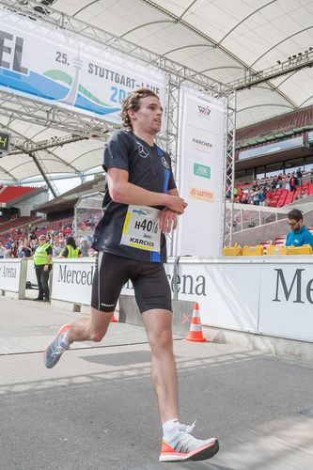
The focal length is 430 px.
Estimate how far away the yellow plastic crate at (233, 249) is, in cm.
655.1
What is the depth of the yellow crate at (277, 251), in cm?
570.5
